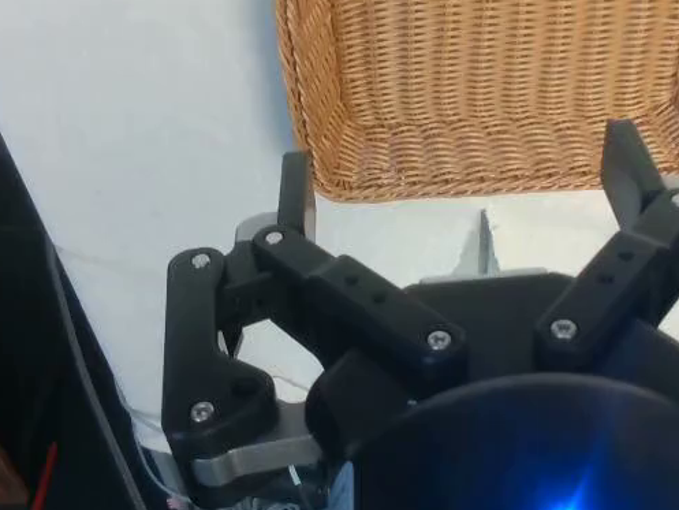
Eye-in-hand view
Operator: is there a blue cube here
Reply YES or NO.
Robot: NO
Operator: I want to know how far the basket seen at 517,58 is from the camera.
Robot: 58.2 centimeters
